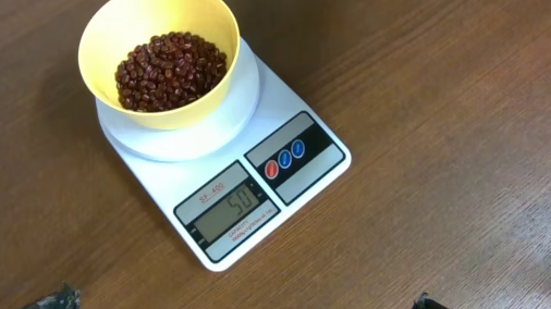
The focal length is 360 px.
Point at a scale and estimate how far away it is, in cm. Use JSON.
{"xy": [230, 172], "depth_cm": 29.1}
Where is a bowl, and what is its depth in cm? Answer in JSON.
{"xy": [141, 15], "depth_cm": 29.0}
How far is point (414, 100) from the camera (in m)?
0.330
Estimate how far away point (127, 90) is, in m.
0.288
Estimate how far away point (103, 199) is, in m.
0.311
